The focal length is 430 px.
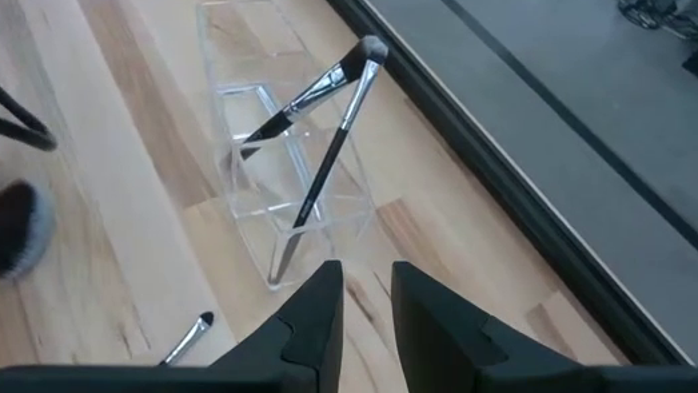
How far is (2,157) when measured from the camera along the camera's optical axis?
27.7cm

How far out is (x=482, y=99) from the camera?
1730 mm

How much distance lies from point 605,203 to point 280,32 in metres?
1.501

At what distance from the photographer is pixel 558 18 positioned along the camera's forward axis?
2.167 m

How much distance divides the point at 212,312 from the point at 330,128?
17.3 centimetres

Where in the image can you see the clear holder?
(284, 171)

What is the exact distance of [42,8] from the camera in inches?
14.06

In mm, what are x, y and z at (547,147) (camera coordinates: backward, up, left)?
(-1652, 180, -735)

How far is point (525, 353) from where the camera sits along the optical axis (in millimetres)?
62

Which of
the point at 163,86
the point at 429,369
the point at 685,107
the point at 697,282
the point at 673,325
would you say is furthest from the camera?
the point at 685,107

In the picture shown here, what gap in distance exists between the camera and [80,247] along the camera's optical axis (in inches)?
10.15

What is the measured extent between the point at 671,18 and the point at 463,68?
1.325 m

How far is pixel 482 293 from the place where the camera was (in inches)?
11.99

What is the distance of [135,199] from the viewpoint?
0.283 meters

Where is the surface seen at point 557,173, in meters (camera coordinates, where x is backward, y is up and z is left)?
(-1.587, 0.082, -0.739)

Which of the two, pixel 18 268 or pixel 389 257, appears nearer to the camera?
pixel 18 268

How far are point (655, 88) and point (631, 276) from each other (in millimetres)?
1050

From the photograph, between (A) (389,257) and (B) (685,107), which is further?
(B) (685,107)
